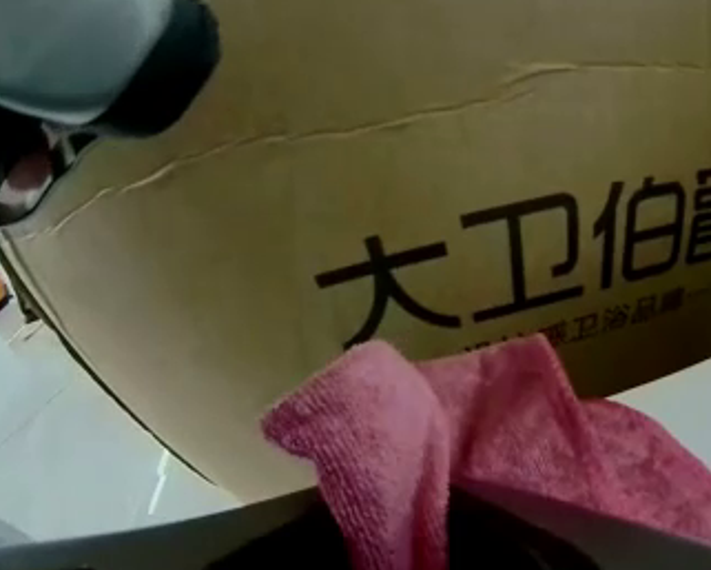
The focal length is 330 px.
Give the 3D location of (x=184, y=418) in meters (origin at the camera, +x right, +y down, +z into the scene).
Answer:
(-0.154, 0.114, 0.271)

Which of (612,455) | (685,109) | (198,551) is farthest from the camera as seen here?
(685,109)

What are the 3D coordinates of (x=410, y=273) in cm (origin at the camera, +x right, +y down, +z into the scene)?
(3.3, -0.7, 19.9)

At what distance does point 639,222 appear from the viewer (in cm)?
17.4

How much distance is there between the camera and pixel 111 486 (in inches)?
17.98

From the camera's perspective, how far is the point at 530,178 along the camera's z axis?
0.168 metres

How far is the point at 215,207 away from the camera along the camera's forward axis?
0.594ft

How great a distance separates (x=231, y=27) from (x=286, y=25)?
0.026 meters

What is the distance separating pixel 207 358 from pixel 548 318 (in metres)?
0.248

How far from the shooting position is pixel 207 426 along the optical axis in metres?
0.277

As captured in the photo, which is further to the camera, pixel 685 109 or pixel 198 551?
pixel 685 109

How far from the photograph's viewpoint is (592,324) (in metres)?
0.212

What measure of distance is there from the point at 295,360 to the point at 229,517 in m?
0.164

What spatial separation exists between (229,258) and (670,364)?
38.5 cm

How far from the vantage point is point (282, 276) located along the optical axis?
202 mm

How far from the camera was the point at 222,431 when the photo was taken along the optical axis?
278 mm

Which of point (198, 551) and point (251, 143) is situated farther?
point (251, 143)

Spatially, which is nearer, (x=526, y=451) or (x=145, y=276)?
(x=526, y=451)

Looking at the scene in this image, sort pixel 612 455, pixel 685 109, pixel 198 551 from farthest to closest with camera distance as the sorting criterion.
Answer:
1. pixel 685 109
2. pixel 612 455
3. pixel 198 551

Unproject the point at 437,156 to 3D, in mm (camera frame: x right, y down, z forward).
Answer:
(41, -68, 166)

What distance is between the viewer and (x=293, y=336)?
22.3cm

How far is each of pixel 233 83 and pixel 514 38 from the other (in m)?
0.137

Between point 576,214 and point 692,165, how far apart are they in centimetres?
9.7
